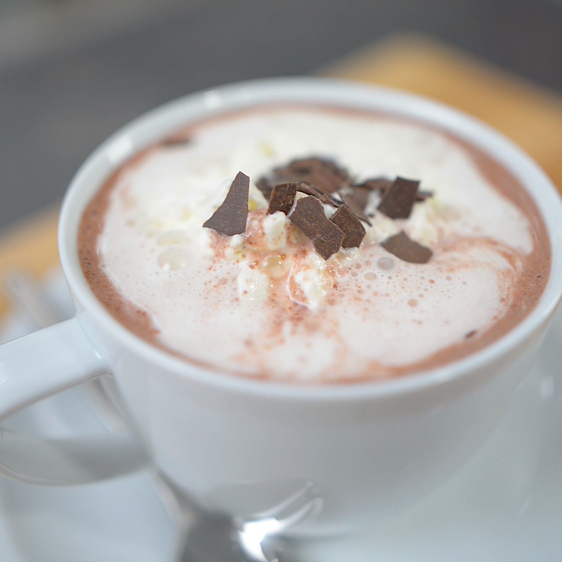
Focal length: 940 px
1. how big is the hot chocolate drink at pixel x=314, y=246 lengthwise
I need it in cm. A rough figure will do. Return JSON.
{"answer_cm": 9}
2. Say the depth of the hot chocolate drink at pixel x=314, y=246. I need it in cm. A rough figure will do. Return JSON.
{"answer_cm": 17}
